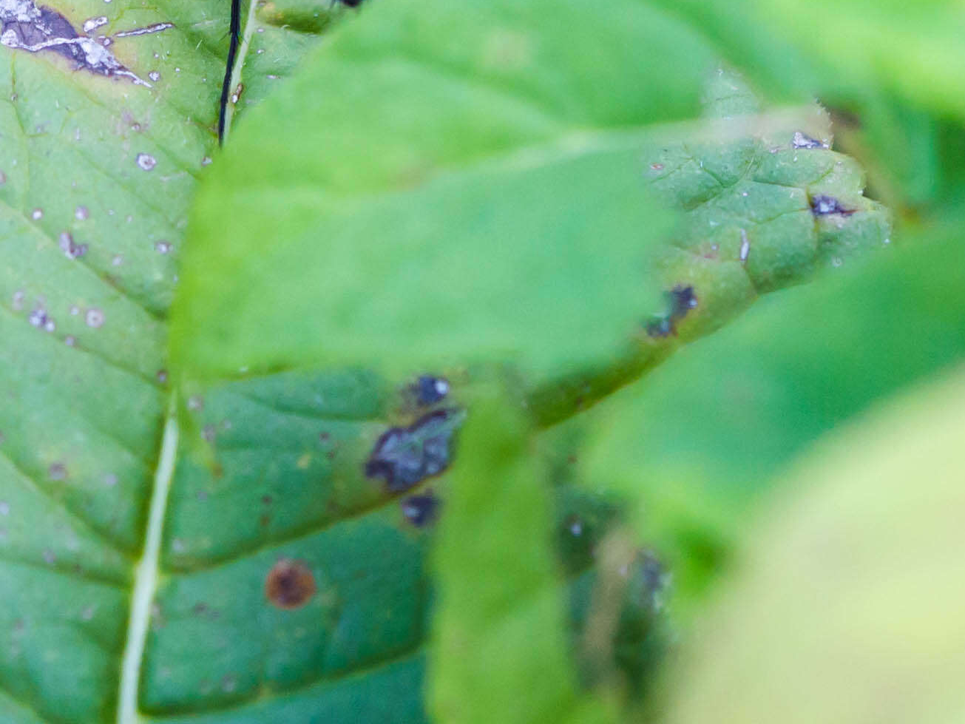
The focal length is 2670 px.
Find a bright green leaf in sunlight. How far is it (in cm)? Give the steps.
Location: (523, 162)
Edge pixels: (182, 299), (796, 60)
Span in pixels = √((796 − 182)² + (299 − 60)²) = 659 px
Actual span ≈ 2.0 cm
Distance = focal length × actual span ÷ span in pixels = 2670 × 2.0 ÷ 659 = 8.1 cm
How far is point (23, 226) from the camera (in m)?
0.11
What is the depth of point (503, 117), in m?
0.08
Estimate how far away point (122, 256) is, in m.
0.11
